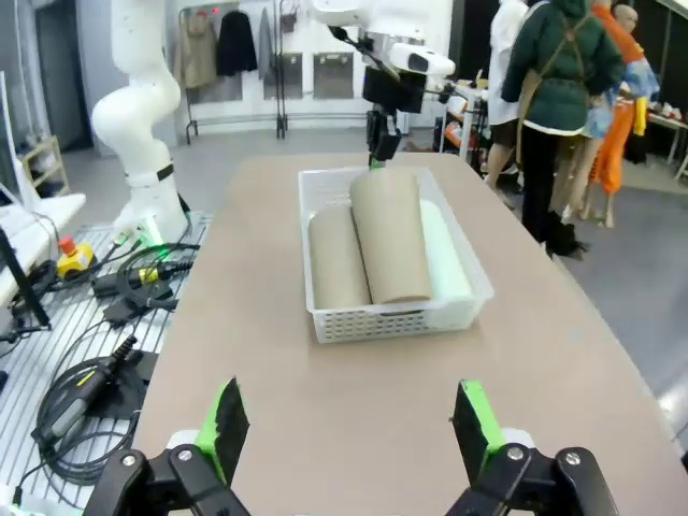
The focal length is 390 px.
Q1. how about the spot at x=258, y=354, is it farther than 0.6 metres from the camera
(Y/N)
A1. N.

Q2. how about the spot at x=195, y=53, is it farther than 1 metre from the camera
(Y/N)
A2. Y.

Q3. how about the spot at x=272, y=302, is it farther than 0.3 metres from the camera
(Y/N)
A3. Y.

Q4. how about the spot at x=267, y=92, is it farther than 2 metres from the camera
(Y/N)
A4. Y.

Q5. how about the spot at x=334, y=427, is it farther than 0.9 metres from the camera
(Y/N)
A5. N.

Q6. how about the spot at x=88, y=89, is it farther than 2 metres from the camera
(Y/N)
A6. Y.

